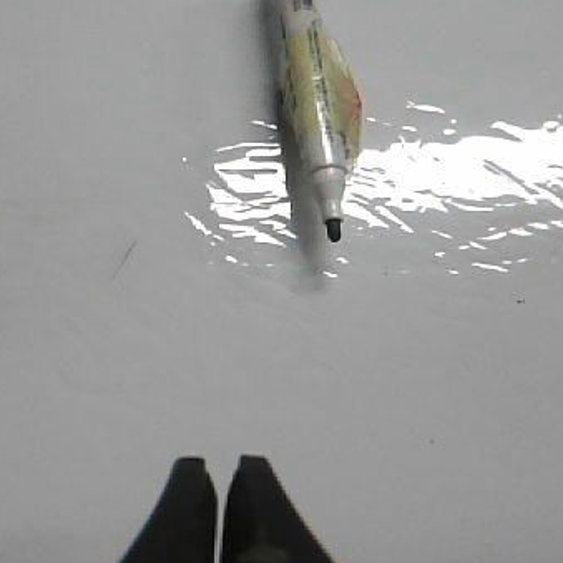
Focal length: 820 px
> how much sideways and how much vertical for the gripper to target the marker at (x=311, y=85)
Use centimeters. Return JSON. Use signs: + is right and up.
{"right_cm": 3.5, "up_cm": 3.6}
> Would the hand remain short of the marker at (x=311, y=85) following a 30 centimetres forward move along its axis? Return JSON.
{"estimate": false}
